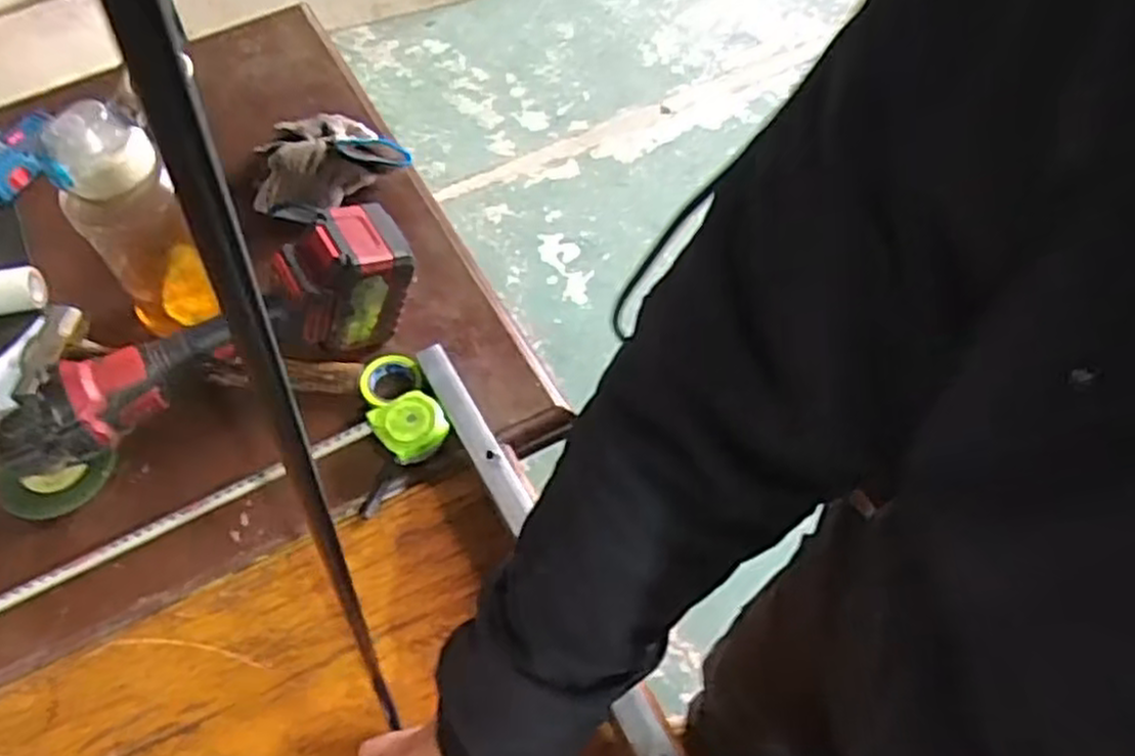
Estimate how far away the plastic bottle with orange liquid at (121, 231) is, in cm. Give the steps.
Opposite edges: (79, 100), (168, 333)
Real span ~ 21.4 cm
Span in pixels = sqrt((168 - 79)**2 + (333 - 100)**2) = 249 px
Focal length ~ 800 px
Distance from the camera = focal length * real span / span in pixels = 800 * 21.4 / 249 = 68.8 cm
